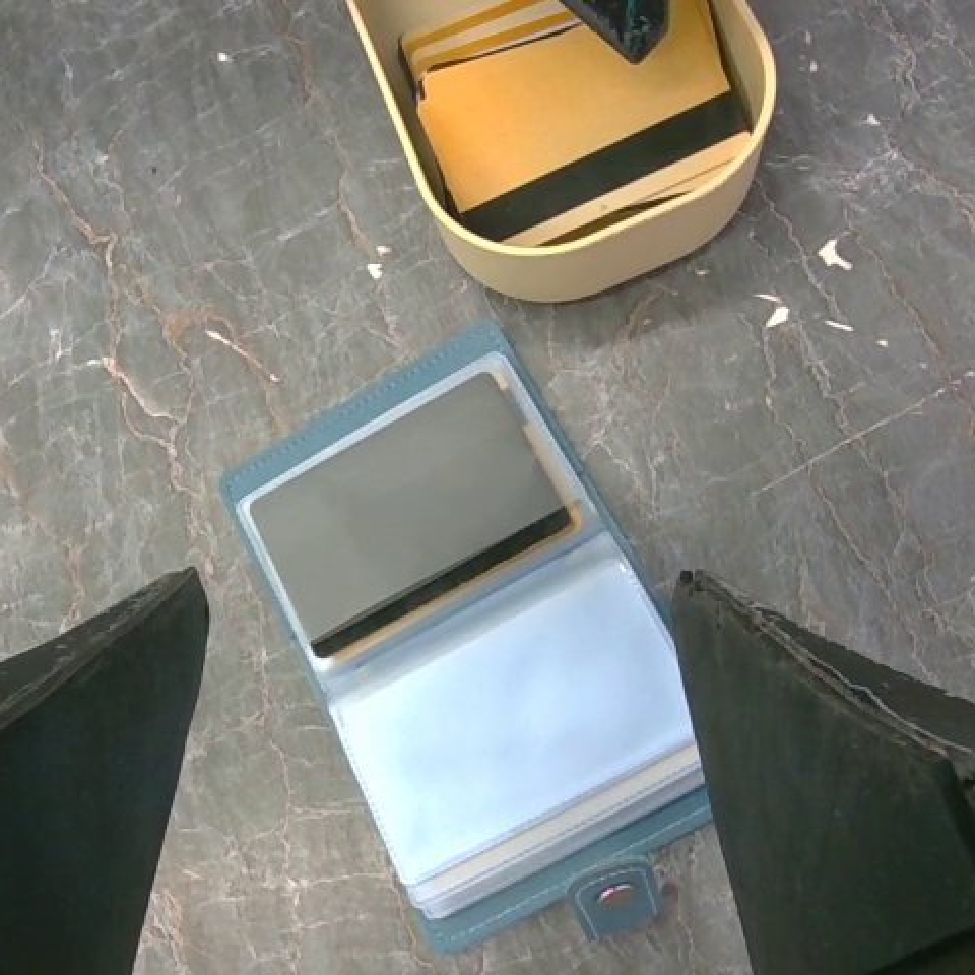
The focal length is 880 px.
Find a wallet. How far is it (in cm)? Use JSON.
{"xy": [472, 614], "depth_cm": 25.2}
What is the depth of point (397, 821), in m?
0.24
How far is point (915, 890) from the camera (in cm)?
7.3
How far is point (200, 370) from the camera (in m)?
0.30
